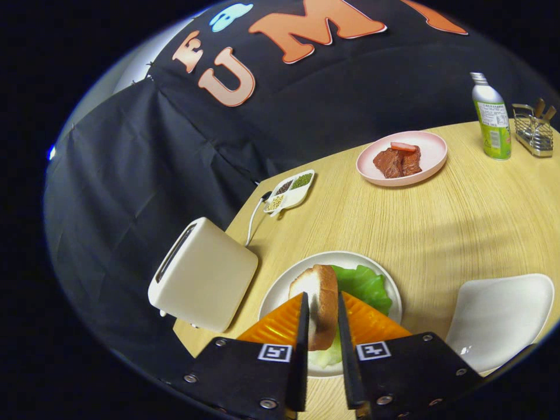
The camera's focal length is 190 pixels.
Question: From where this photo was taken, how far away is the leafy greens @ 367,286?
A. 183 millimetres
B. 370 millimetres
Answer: A

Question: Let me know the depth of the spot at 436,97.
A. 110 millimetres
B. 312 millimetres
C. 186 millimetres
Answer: B

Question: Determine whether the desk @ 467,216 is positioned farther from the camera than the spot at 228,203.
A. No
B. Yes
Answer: A

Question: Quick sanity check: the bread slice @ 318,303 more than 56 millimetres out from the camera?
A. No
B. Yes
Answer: B

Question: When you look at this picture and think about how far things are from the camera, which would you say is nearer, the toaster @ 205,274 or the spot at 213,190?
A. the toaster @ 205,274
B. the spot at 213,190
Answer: A

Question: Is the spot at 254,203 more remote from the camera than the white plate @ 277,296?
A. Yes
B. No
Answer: A

